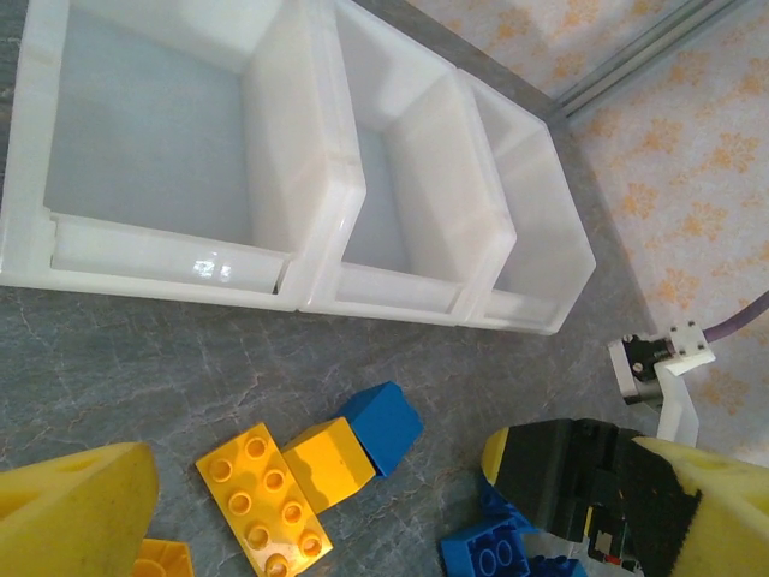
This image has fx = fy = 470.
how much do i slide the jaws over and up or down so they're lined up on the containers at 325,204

Centering the claw on the containers at 325,204 means moving it 2.7 cm to the left and 1.4 cm up.

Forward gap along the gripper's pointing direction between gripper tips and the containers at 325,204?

The forward distance from the fingertips along the gripper's axis to the containers at 325,204 is 13.8 cm.

